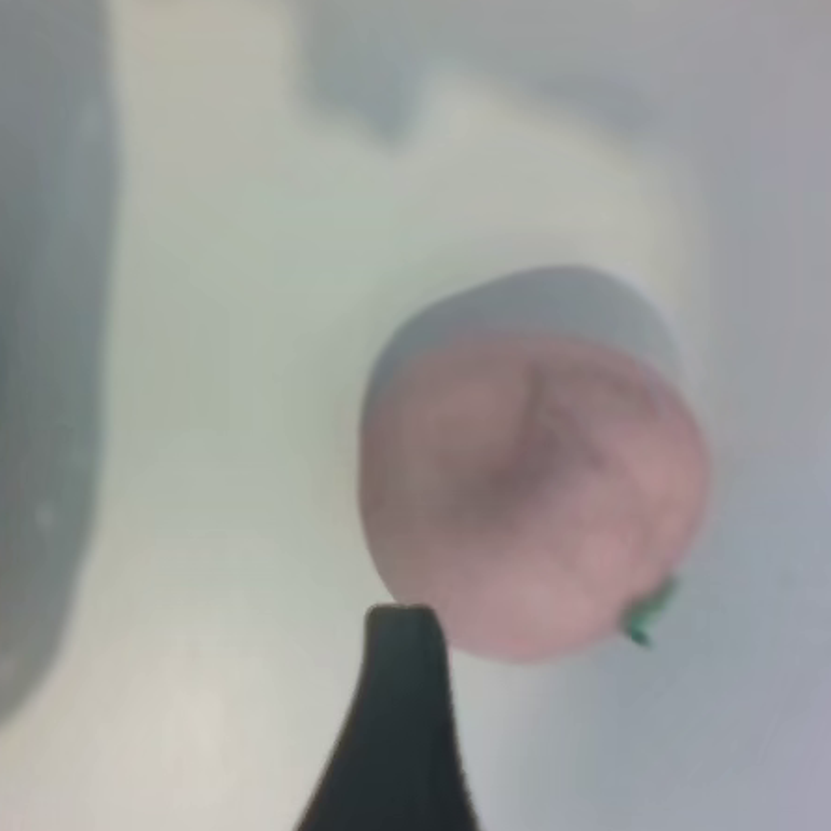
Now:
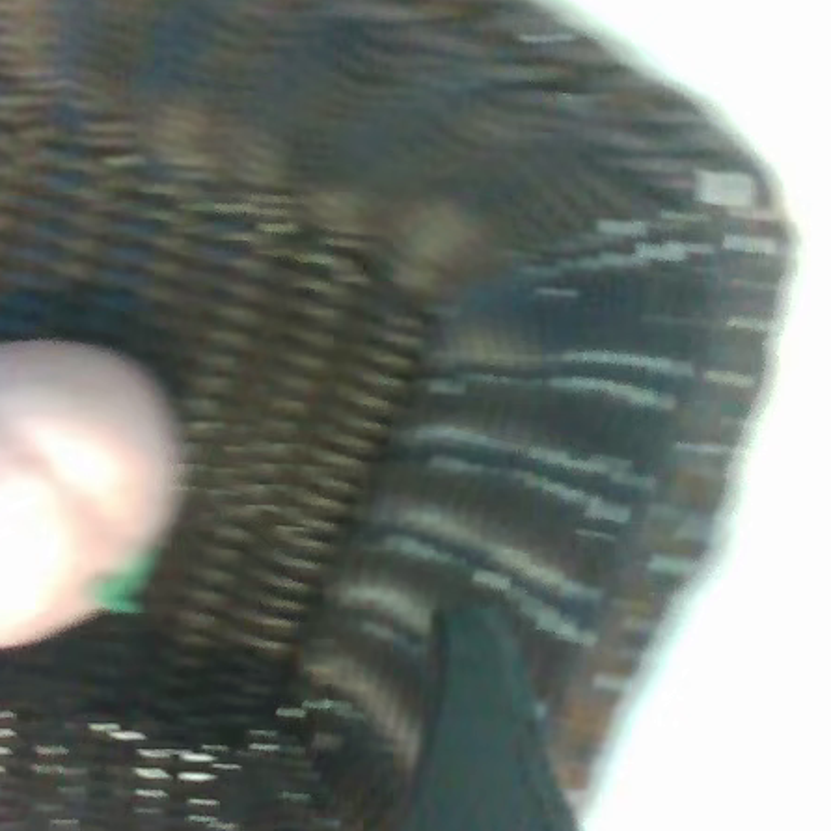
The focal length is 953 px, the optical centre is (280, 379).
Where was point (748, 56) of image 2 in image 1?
out of view
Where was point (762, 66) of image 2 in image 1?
out of view
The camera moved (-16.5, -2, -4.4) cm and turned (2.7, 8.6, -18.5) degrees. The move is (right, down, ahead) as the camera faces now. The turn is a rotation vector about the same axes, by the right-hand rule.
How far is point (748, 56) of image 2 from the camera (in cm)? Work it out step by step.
Match in image 1: out of view, so can't triangulate
Depth by eye ≈ 25.3 cm
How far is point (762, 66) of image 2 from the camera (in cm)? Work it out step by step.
Match in image 1: out of view, so can't triangulate
Depth by eye ≈ 25.4 cm
